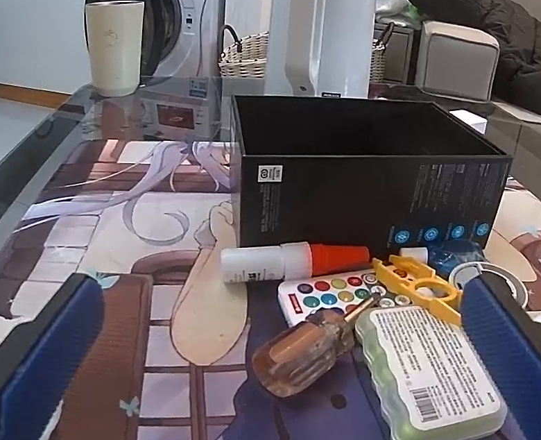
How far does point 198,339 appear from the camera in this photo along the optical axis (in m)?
0.206

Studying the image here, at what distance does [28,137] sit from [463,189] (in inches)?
16.71

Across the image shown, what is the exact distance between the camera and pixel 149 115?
486 mm

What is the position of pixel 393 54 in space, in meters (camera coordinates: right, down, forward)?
(0.404, -0.532, 1.275)

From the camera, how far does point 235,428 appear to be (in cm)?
16.4

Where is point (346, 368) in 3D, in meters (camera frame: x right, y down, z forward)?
(0.035, 0.072, 0.194)

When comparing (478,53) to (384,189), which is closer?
(384,189)

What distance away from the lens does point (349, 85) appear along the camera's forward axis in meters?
0.517

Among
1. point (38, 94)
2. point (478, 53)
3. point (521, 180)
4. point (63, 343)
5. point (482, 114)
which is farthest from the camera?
point (38, 94)

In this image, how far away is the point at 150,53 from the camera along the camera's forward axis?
4.065 ft

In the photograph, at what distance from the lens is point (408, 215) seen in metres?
0.253

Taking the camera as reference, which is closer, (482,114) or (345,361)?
(345,361)

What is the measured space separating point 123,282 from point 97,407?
0.087 meters

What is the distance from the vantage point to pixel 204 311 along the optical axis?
22.3 centimetres

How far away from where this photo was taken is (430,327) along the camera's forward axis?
0.635 ft

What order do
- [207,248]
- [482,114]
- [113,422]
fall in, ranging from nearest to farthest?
[113,422]
[207,248]
[482,114]

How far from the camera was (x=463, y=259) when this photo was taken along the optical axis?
0.243m

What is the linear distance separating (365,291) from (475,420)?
102mm

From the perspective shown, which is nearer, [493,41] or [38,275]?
[38,275]

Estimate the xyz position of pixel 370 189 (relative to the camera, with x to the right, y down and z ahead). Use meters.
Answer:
(0.057, -0.017, 0.238)

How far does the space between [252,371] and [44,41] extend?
6.330 feet

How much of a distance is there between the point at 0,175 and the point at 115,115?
181mm

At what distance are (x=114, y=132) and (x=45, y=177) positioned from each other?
0.379 ft
